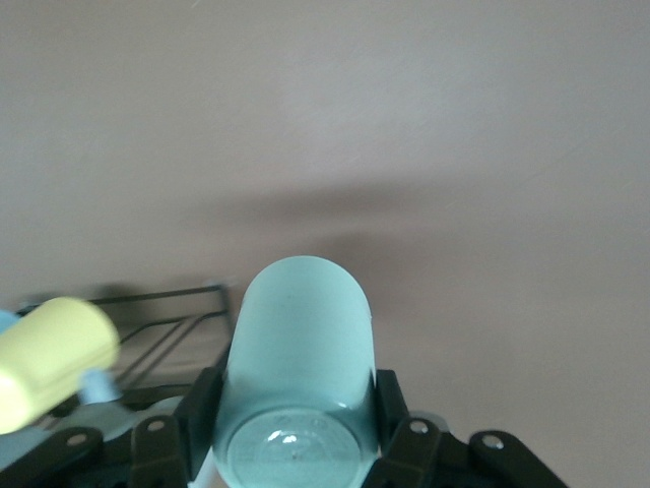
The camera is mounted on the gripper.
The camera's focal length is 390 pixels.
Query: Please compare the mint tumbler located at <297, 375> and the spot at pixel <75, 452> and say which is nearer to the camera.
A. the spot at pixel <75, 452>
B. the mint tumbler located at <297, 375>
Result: A
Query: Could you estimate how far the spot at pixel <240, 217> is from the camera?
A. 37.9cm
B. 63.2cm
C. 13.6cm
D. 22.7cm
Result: A
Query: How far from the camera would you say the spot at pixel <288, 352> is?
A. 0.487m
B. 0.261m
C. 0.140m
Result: C
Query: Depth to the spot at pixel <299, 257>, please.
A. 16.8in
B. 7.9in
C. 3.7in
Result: B
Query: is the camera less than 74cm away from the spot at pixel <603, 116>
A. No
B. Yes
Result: B
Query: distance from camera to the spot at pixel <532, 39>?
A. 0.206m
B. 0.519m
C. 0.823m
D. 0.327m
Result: D
